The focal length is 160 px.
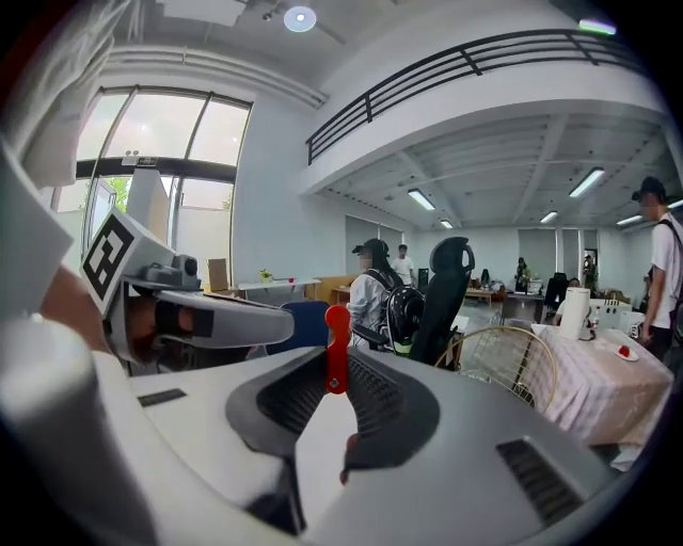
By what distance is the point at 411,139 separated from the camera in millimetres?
1350

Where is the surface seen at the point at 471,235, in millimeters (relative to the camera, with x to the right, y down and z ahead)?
(4348, -1195, 4425)

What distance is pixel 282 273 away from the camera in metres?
2.777

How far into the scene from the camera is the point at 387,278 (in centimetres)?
100.7

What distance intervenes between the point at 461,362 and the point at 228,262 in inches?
153.58

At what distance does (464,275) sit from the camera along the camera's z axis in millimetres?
638

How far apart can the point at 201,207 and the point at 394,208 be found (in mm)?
4541

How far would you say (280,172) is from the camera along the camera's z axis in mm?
2632

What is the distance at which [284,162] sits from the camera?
266.6 cm

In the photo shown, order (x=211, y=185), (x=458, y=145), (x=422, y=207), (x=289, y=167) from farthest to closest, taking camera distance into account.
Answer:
(x=422, y=207), (x=289, y=167), (x=211, y=185), (x=458, y=145)

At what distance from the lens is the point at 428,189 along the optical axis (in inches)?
116.22

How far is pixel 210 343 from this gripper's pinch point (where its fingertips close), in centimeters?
8.3

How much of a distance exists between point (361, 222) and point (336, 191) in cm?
104.9

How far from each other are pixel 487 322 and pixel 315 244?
4.170 m

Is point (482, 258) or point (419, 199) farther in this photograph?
point (482, 258)

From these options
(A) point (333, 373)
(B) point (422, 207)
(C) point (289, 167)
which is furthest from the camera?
(B) point (422, 207)

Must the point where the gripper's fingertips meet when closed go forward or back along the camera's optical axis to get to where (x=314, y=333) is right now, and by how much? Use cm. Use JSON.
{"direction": "forward", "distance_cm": 71.7}

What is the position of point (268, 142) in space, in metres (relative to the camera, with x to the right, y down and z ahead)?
(-1.357, -2.437, 2.415)

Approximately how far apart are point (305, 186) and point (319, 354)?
3.146 meters

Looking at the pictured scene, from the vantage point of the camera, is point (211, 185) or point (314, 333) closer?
point (314, 333)

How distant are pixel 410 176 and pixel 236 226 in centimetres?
312.7

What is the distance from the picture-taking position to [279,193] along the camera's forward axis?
2660 mm

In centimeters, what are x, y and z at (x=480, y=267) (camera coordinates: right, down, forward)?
(458.7, -12.8, 428.1)

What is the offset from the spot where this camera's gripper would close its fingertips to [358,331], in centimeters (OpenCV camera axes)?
(11.0, 29.5, 78.9)

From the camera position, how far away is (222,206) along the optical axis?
2334 millimetres

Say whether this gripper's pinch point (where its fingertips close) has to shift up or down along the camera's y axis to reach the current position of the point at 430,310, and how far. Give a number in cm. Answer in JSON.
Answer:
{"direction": "down", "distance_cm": 11.6}
